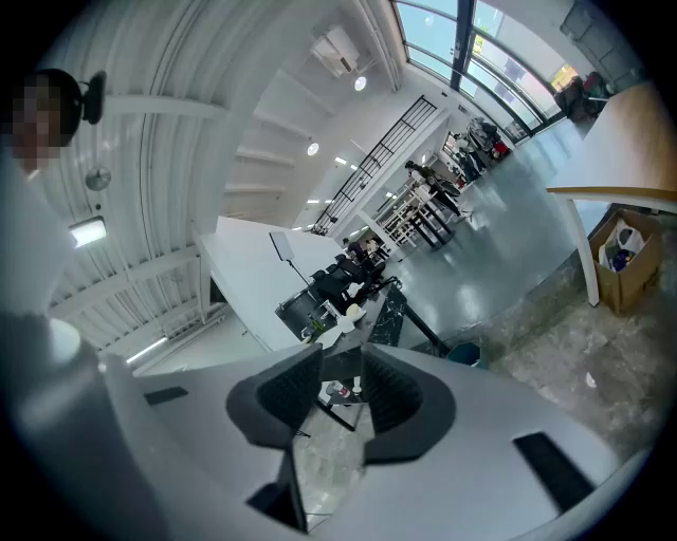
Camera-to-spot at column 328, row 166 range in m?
I'd say 6.14 m.
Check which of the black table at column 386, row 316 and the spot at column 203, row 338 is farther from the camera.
The spot at column 203, row 338 is further away.
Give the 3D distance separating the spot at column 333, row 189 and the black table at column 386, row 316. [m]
7.85 m or so.
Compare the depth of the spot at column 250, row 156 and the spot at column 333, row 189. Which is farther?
The spot at column 333, row 189 is deeper.
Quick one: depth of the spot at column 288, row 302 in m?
The spot at column 288, row 302 sits about 2.10 m away.
